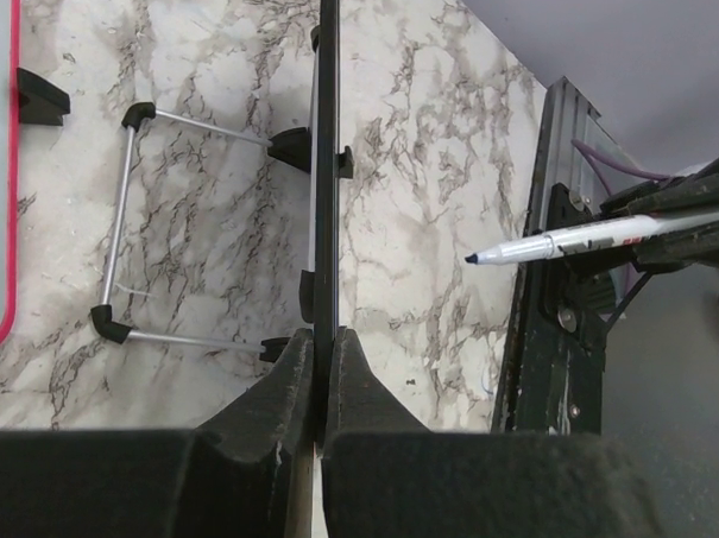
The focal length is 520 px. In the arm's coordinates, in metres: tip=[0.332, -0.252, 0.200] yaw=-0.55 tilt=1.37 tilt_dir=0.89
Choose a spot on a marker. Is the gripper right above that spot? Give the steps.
Marker: pixel (615, 233)
Going straight down, the gripper lands at: (161, 431)
Offset right in the picture ≈ 0.101 m
Offset up in the picture ≈ 0.049 m
Picture right, in the arm's axes = (cos(yaw), sin(yaw)) = (cos(-0.55), sin(-0.55)) = (0.853, -0.523)
Picture up, in the arm's axes = (-sin(yaw), cos(yaw)) = (0.523, 0.853)
Move = offset right × picture right + offset up × picture up = 0.101 × (0.853, -0.523) + 0.049 × (0.523, 0.853) = (0.112, -0.011) m
New position = tip + move = (0.332, -0.252) + (0.112, -0.011) = (0.444, -0.263) m
Length of the move = √(0.112² + (-0.011)²) = 0.113 m
Lined up (within 0.02 m)? 0.113 ≥ 0.02, so no
